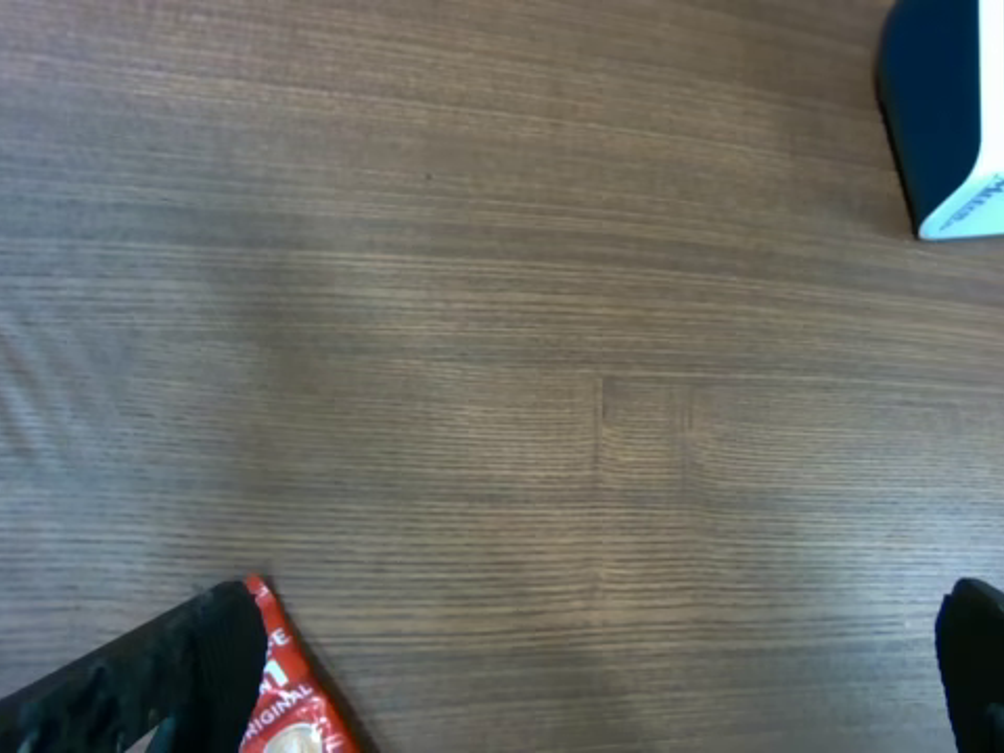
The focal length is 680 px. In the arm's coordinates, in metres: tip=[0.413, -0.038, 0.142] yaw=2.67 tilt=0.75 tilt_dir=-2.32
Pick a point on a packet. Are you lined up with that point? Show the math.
Packet: pixel (293, 722)
Where the gripper would land if lowered vertically: (489, 581)
Offset right in the image ~ -0.058 m
Offset up in the image ~ -0.042 m
Image right, in the arm's axes = (cos(yaw), sin(yaw)) = (cos(2.67), sin(2.67)) = (-0.891, 0.454)
Image up, in the arm's axes = (-sin(yaw), cos(yaw)) = (-0.454, -0.891)
Move = offset right * image right + offset up * image up = -0.058 * (-0.891, 0.454) + (-0.042) * (-0.454, -0.891) = (0.071, 0.011) m
Goal = tip + move = (0.413, -0.038) + (0.071, 0.011) = (0.484, -0.027) m
Length of the move = sqrt(0.071**2 + 0.011**2) = 0.072 m
Lined up (within 0.02 m)? 0.072 >= 0.02, so no
